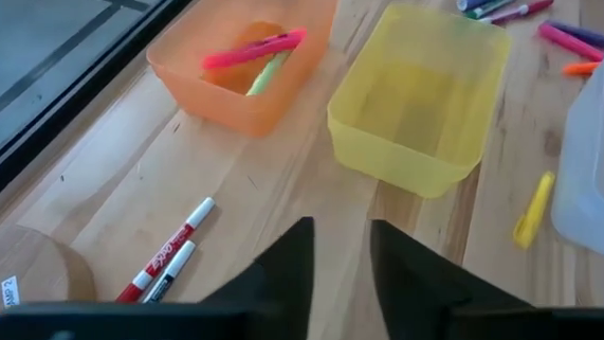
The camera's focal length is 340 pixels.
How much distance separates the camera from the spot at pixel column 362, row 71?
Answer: 13.6 inches.
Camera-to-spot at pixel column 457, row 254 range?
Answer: 10.9 inches.
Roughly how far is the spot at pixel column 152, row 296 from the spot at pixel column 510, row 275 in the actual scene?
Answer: 11.1 inches.
